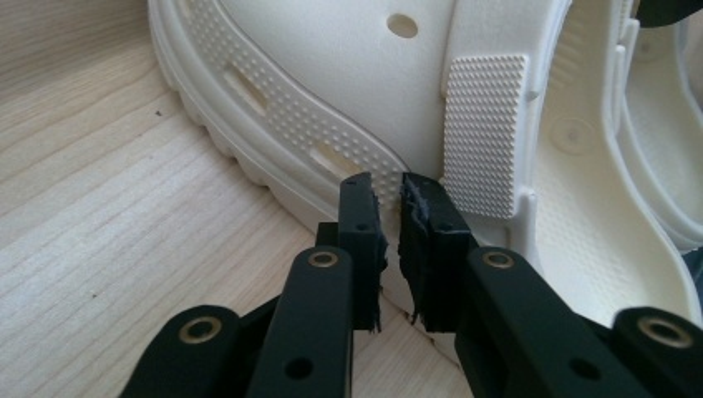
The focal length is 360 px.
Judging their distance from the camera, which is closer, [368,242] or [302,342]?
[302,342]

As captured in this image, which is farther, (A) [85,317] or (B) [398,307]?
(B) [398,307]

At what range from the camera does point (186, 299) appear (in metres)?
0.118

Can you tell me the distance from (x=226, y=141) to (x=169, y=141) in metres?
0.030

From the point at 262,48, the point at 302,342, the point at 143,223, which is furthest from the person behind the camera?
the point at 143,223

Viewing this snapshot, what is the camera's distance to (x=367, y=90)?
0.295ft

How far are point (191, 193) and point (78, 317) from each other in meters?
0.050

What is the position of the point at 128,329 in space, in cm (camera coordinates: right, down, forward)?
(-6.8, 4.0, 11.0)

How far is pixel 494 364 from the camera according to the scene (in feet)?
0.213

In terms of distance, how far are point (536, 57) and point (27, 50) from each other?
16.0 cm

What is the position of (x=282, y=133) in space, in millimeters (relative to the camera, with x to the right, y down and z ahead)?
(-19, -19, 104)

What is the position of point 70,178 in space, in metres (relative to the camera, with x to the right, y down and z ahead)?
(-0.092, -0.007, 0.117)

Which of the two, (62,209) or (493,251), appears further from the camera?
(62,209)

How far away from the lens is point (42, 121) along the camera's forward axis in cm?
11.9

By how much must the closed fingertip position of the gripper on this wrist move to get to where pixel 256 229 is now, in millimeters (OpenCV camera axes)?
(-45, 5, 21)

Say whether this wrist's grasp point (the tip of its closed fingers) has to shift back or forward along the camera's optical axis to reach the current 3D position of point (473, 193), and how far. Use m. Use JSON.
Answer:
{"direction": "back", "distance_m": 0.026}

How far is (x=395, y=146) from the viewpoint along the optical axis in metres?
0.092

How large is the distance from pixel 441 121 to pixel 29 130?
0.131m

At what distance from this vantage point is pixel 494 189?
0.269 ft

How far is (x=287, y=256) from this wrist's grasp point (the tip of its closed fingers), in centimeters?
4.3

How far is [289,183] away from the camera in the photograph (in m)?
0.112

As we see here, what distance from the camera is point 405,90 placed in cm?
8.7

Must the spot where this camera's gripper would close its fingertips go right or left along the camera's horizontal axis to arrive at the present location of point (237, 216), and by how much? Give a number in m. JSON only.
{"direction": "left", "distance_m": 0.052}

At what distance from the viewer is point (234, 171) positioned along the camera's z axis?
0.137 m

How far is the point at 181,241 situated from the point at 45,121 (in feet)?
0.196

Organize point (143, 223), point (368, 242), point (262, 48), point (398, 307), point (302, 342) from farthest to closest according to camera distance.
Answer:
1. point (398, 307)
2. point (143, 223)
3. point (262, 48)
4. point (368, 242)
5. point (302, 342)

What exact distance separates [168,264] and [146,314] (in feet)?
0.054
